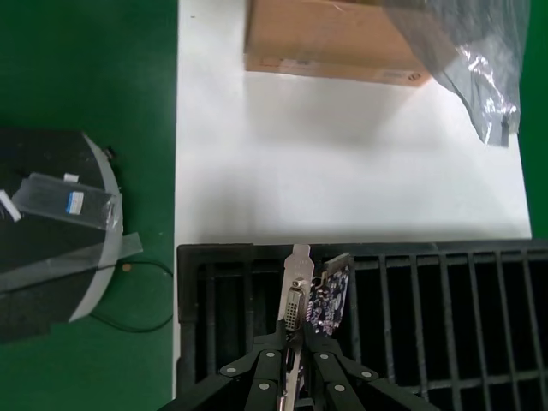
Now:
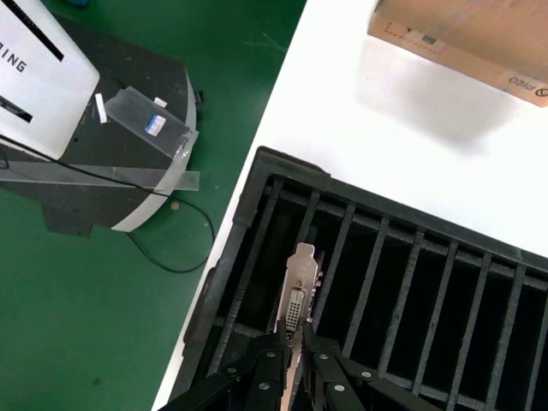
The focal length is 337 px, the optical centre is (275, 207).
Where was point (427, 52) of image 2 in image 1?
[306, 71]
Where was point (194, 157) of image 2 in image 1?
[127, 213]
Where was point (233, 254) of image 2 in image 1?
[191, 353]
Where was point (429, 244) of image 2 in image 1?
[361, 264]
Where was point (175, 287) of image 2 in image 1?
[156, 344]
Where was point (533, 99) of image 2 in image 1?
[409, 83]
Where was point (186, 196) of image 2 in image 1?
[133, 257]
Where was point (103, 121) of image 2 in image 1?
[16, 218]
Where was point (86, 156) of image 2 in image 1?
[13, 259]
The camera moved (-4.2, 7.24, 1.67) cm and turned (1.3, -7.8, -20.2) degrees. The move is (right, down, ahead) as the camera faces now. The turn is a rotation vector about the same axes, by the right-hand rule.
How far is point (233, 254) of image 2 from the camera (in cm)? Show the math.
Match in image 1: (191, 353)
Lens distortion: small
Corrected for the turn = (191, 353) rotated by (-1.3, 7.8, 20.2) degrees = (192, 328)
Parallax in y = 328 - 254 = 74 px
Pixels from centre = 328 - 207 = 121 px
Depth = (focal length * move down - pixels from centre * move ahead) / parallax = (337 * 7.24 - 121 * 1.67) / 74 = (2439.88 - 202.07) / 74 = 2237.81 / 74 = 30.2 cm
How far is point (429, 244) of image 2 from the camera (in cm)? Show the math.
Match in image 1: (361, 264)
Lens distortion: small
Corrected for the turn = (361, 264) rotated by (-1.3, 7.8, 20.2) degrees = (383, 310)
Parallax in y = 310 - 244 = 66 px
Pixels from centre = 310 - 207 = 103 px
Depth = (focal length * move down - pixels from centre * move ahead) / parallax = (337 * 7.24 - 103 * 1.67) / 66 = (2439.88 - 172.01) / 66 = 2267.87 / 66 = 34.4 cm
